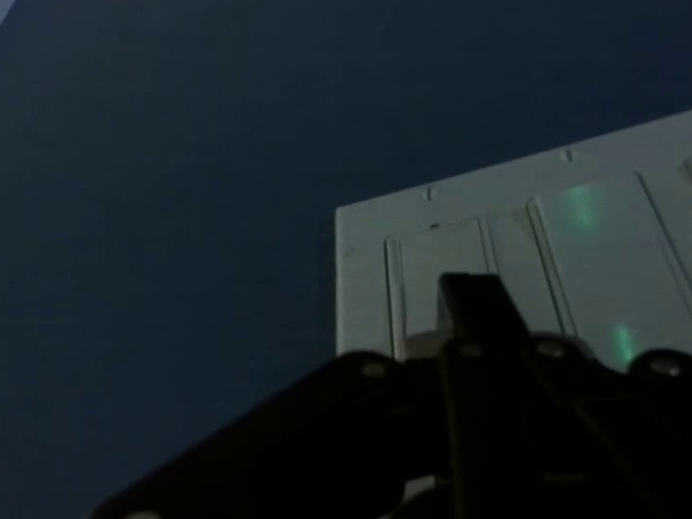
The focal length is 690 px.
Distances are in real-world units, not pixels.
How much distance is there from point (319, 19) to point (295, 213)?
0.457 ft

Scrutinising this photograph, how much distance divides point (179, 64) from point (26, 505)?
24.3 cm

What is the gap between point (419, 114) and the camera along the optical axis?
26.7 cm

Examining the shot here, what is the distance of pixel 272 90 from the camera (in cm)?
32.2

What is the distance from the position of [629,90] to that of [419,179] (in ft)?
0.250

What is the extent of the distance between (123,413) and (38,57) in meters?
0.341

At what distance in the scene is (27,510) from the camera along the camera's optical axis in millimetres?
219

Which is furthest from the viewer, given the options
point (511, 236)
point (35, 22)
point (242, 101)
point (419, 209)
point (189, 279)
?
point (35, 22)

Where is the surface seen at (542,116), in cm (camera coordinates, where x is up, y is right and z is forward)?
(5.0, 6.8, 24.0)

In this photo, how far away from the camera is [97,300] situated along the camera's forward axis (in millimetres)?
272

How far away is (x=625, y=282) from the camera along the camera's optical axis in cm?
18.4

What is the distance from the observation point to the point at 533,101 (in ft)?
0.811

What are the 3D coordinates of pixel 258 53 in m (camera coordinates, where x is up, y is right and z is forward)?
(0.105, -0.044, 0.350)

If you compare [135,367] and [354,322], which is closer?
[354,322]

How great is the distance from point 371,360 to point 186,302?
5.65 inches

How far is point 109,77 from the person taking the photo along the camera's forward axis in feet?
1.328

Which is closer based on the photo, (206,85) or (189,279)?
(189,279)

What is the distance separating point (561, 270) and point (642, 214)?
0.029 m

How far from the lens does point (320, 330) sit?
0.715 feet

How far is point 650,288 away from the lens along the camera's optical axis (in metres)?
0.181

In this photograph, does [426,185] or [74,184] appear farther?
[74,184]

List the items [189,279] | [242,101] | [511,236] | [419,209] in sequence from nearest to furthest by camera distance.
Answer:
[511,236] < [419,209] < [189,279] < [242,101]

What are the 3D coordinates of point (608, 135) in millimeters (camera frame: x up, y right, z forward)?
(40, 84, 221)
